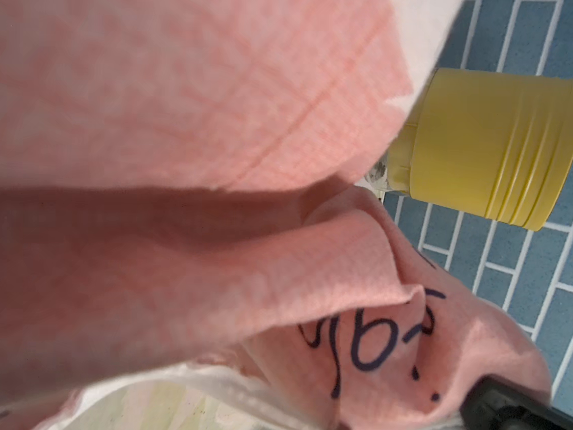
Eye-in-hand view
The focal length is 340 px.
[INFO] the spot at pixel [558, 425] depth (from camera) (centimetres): 9
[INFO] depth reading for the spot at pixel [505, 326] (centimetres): 10
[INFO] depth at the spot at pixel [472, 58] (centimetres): 38
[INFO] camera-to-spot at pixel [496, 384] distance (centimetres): 10
